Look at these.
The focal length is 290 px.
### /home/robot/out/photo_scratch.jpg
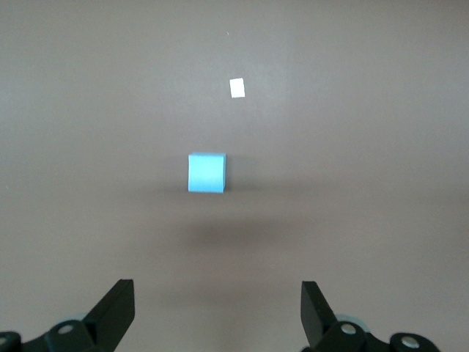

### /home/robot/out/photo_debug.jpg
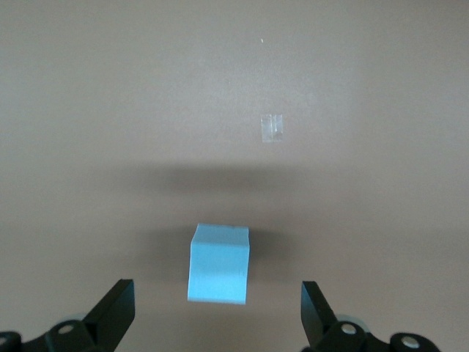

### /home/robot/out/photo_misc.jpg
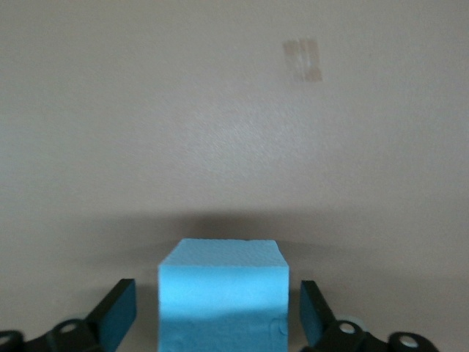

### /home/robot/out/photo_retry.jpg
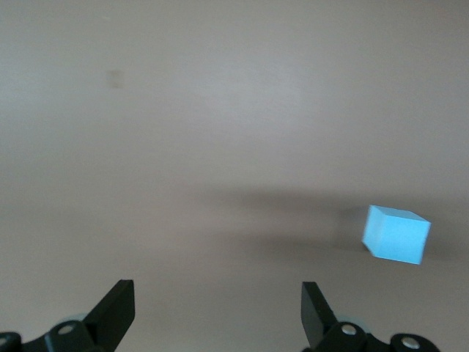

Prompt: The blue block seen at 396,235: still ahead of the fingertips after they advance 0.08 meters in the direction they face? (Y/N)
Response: Y

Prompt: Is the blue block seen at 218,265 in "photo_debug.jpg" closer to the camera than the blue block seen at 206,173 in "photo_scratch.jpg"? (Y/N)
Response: Y

